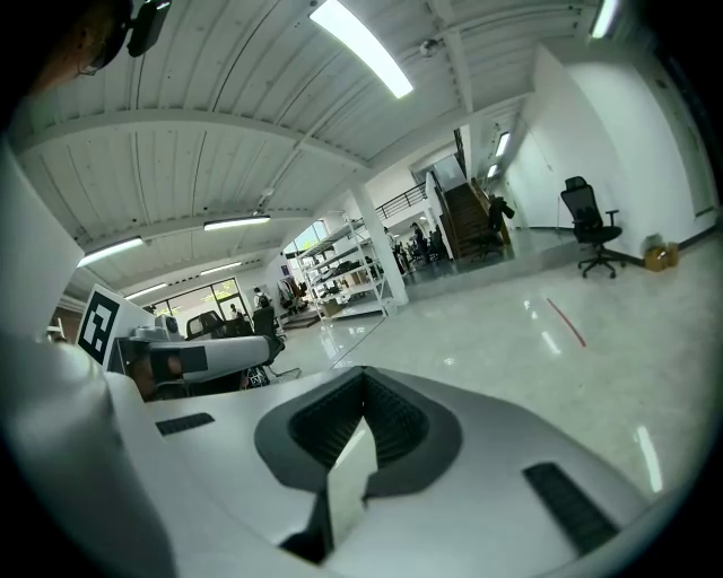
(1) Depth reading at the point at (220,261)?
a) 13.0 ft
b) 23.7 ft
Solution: a
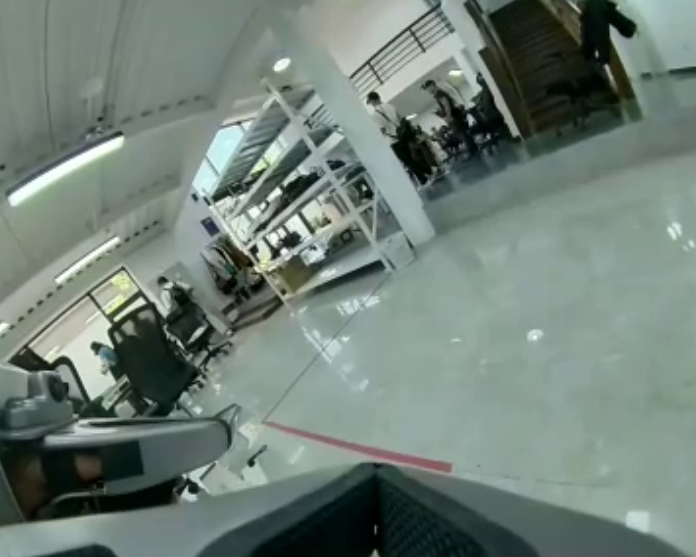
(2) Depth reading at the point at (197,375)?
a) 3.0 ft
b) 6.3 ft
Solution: b
